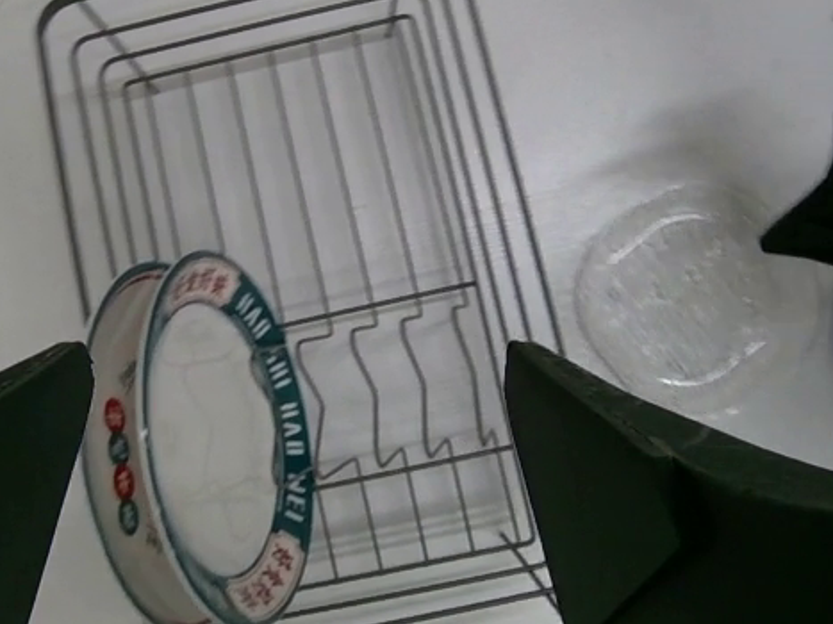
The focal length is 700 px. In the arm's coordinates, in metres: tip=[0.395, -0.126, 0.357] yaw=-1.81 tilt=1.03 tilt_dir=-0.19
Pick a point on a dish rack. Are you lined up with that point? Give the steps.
Dish rack: at (280, 106)
Spot straight below the gripper: (347, 373)
Error right in the picture ≈ -0.044 m
Error up in the picture ≈ 0.191 m
Picture right, in the arm's axes = (cos(yaw), sin(yaw)) = (cos(-1.81), sin(-1.81)) = (-0.237, -0.972)
Picture up, in the arm's axes = (-sin(yaw), cos(yaw)) = (0.972, -0.237)
Move = error right · picture right + error up · picture up = -0.044 · (-0.237, -0.972) + 0.191 · (0.972, -0.237) = (0.196, -0.002) m
Target = tip + move = (0.395, -0.126) + (0.196, -0.002) = (0.591, -0.128) m
Length of the move = √(0.196² + (-0.002)²) = 0.196 m
Lined up (within 0.02 m)? 0.196 ≥ 0.02, so no
